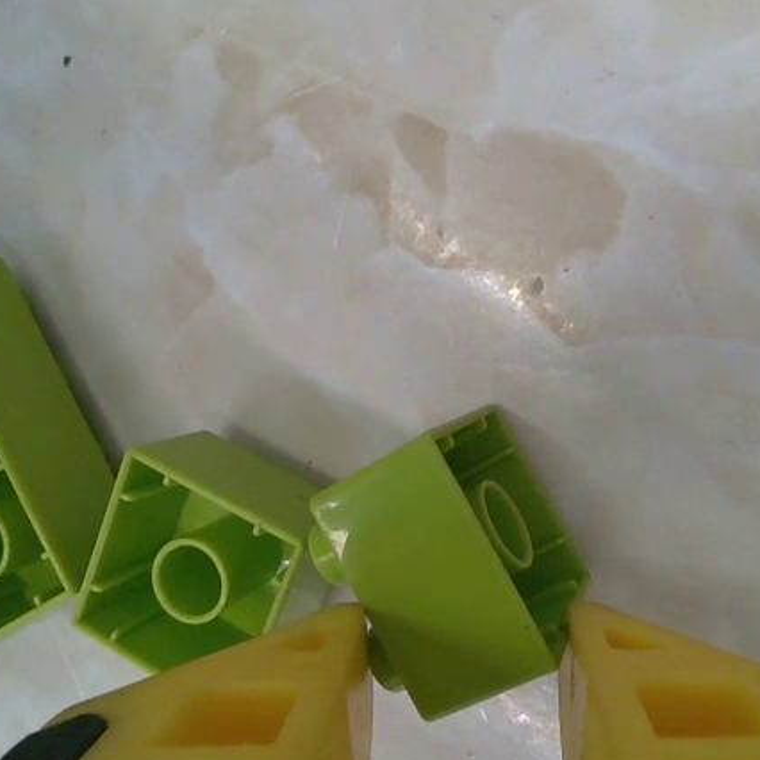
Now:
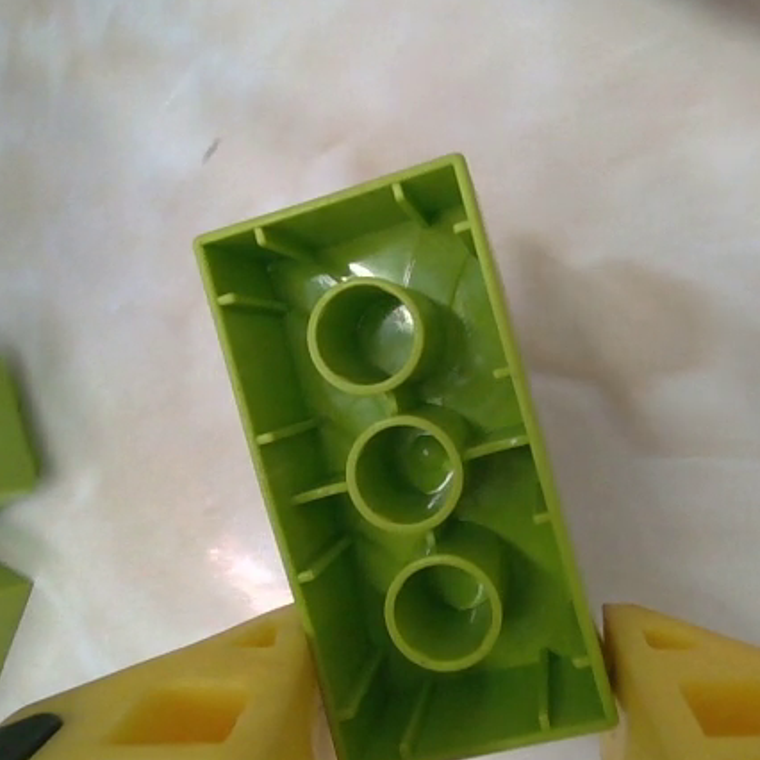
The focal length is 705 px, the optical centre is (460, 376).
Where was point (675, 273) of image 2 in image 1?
[578, 137]
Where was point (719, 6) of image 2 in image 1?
out of view
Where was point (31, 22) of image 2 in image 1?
out of view
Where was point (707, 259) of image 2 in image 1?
[612, 116]
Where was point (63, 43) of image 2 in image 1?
out of view
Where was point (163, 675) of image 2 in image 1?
on the gripper
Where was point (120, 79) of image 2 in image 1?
out of view
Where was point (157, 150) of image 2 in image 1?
[10, 67]
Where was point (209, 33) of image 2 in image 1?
out of view
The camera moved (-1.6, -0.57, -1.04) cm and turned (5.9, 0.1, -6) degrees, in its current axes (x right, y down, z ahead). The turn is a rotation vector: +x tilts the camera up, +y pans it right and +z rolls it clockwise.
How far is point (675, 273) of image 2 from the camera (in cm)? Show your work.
Match in image 1: (578, 137)
Lens distortion: small
With the camera's turn undone = (578, 137) rotated by (-5.9, -0.1, 6) degrees = (593, 228)
Disparity in x = 593 - 675 = -82 px
Pixels from centre = 593 - 460 = 133 px
Depth = (focal length × move right - pixels from centre × move ahead) / disparity = (705 × (-1.6) - 133 × (-1.04)) / (-82) = (-1128 - (-138.32)) / (-82) = -989.68 / (-82) = 12.1 cm
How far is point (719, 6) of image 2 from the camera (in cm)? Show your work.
Match in image 1: out of view, so can't triangulate
Estimated depth ≈ 12.1 cm
